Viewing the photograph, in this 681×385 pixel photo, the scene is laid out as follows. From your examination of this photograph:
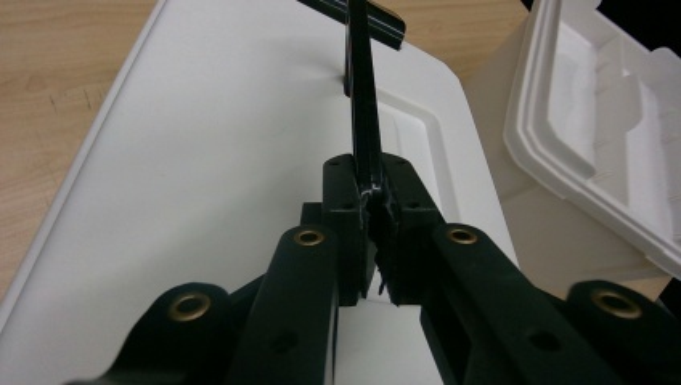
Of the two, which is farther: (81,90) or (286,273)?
(81,90)

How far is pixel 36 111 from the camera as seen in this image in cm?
23.5

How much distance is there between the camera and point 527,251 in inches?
11.24

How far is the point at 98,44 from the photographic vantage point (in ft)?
0.889

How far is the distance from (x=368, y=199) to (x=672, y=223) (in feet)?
1.000

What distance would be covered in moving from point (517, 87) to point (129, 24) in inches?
12.13

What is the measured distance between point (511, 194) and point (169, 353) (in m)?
0.245

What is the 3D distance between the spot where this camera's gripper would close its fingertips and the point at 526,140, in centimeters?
15.1

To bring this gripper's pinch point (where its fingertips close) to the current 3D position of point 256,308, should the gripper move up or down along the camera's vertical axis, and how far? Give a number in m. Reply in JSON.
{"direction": "down", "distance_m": 0.024}

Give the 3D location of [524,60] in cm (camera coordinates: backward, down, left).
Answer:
(-25.2, -9.7, -13.4)

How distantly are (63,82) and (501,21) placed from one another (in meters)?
0.559

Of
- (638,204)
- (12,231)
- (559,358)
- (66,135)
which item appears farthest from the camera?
(638,204)

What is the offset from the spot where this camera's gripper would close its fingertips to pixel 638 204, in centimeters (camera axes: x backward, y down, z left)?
(-15.8, 1.4, -22.4)

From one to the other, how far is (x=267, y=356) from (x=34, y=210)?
0.243 m

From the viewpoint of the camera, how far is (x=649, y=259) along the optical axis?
23.6 centimetres

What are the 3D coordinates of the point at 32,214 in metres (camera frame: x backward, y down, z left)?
(-0.211, 0.013, 0.188)

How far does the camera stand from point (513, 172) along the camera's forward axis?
23.1cm

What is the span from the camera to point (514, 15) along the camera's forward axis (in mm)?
555

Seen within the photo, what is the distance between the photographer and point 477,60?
0.466m

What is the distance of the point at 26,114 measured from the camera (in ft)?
0.761

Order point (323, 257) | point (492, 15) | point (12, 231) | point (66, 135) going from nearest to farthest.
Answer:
point (323, 257) → point (12, 231) → point (66, 135) → point (492, 15)

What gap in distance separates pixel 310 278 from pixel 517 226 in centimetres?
25.1

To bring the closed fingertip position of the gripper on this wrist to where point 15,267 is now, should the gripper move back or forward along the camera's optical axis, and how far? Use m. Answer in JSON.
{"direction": "forward", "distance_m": 0.091}

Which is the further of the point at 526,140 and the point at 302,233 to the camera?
the point at 526,140

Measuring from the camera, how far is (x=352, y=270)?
0.084 m

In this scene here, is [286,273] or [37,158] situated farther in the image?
[37,158]

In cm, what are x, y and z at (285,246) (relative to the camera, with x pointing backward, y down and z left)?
(-7.3, 1.1, 1.2)
